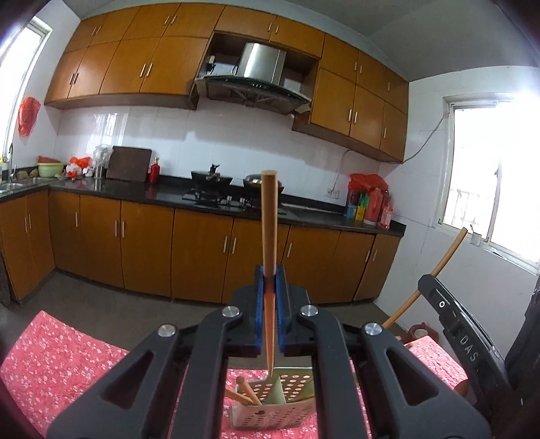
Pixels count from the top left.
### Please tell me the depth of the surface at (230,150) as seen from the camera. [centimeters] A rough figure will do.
168 centimeters.

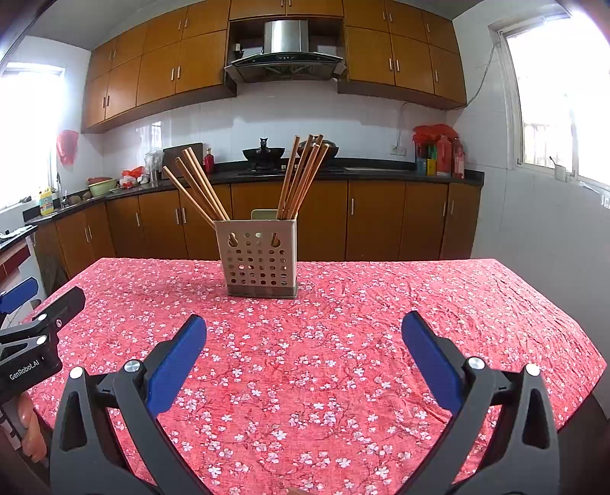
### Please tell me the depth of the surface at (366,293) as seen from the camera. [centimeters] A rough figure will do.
41 centimeters.

